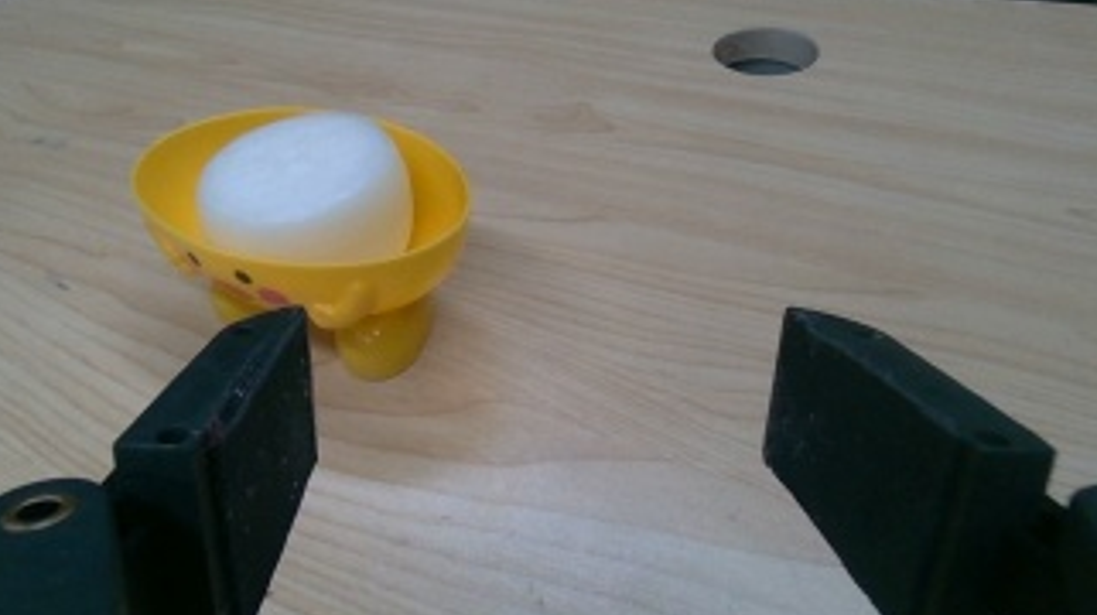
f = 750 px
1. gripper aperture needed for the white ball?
6.4 centimeters
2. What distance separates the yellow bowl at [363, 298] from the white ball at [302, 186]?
3.9 centimeters
